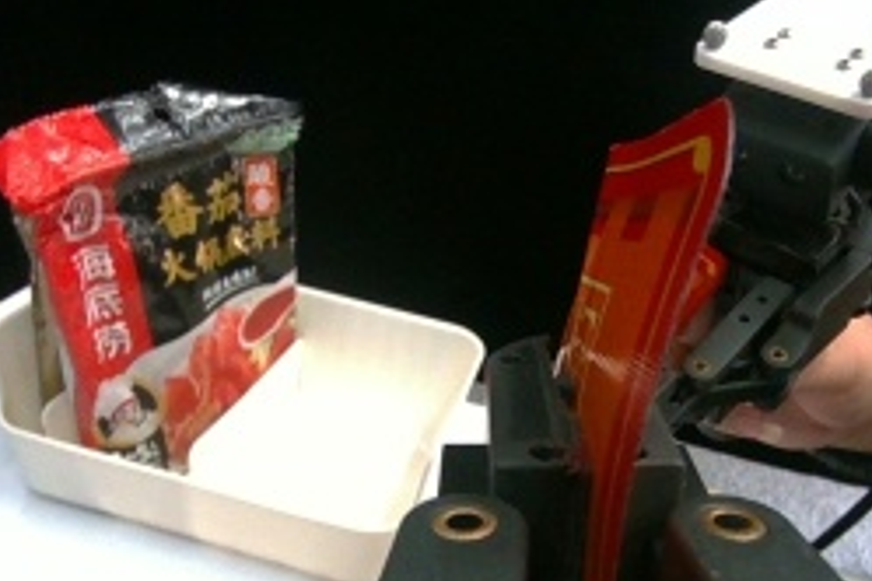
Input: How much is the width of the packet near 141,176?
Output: roughly 13.2 centimetres
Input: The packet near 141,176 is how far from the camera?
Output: roughly 34.3 centimetres
